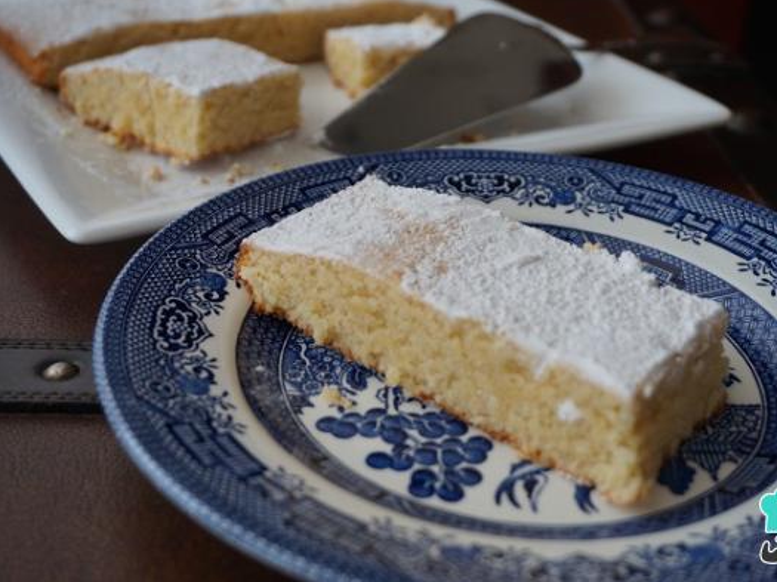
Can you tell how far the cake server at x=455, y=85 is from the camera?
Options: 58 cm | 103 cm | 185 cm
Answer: 58 cm
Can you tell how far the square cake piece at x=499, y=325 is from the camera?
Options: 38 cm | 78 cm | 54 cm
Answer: 38 cm
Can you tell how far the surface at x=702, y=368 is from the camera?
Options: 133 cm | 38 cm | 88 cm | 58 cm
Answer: 38 cm
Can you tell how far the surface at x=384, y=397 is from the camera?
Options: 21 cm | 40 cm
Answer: 40 cm
